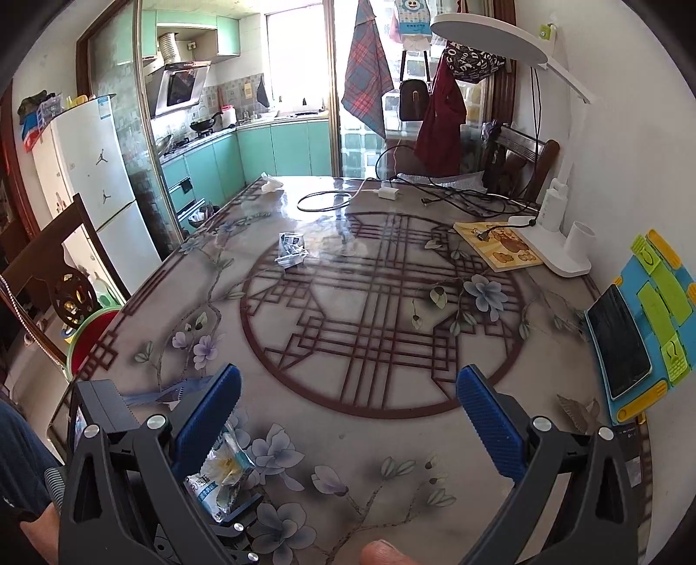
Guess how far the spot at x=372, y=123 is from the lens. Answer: 94.2 cm
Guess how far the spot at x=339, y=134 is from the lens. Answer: 106.7 cm
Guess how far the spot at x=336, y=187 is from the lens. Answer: 66.9 cm
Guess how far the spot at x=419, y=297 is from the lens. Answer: 36.1 cm
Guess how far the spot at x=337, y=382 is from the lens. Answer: 27.2 cm
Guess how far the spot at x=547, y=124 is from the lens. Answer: 49.3 cm
